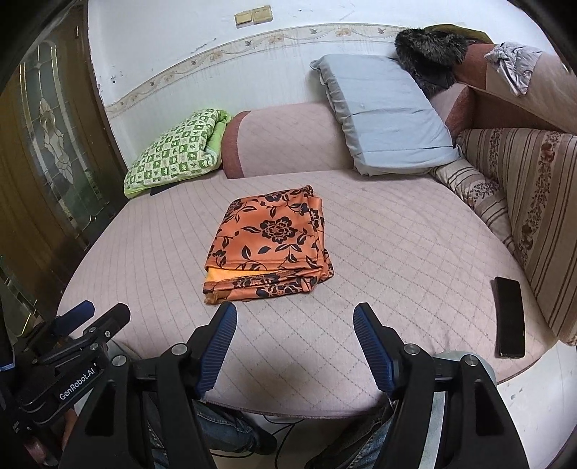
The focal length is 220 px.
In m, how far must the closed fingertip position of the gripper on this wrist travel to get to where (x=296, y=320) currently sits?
0.237

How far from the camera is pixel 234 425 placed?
407mm

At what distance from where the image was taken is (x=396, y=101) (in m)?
0.562

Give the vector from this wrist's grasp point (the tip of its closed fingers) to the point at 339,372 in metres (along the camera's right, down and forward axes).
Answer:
(0.068, 0.150, 0.150)

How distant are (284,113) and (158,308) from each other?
0.772 metres

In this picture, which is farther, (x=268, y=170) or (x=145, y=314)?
(x=268, y=170)

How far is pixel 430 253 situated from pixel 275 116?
0.716m

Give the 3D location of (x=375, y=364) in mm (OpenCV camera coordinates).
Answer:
(36, 51, 80)

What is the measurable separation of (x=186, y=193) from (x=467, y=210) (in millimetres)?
918

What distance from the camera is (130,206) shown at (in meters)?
0.778

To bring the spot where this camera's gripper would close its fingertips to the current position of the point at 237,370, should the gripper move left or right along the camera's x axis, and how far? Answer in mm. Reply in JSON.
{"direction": "left", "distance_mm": 86}

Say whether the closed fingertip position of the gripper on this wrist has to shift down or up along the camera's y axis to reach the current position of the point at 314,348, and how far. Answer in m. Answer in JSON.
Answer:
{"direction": "down", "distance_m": 0.122}

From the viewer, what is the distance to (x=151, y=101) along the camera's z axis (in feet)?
2.816

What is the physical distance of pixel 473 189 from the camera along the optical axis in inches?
18.26

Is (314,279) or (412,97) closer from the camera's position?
(314,279)

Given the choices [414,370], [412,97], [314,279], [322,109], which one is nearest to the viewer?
[414,370]

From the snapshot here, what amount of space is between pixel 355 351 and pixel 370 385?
60 millimetres

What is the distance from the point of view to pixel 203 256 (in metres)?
0.493

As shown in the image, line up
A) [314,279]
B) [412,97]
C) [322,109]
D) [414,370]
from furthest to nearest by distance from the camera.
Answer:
[322,109]
[412,97]
[314,279]
[414,370]

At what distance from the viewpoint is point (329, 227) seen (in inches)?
20.07

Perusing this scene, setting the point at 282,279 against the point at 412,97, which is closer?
the point at 282,279

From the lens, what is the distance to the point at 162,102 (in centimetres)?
87.6

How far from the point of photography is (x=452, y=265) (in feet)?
1.176

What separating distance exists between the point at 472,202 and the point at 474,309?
0.343m

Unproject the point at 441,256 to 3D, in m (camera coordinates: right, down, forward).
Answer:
(0.307, 0.025, 0.381)

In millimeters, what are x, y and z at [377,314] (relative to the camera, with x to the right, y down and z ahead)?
(140, 114, 331)

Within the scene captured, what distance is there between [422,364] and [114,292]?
2.152 feet
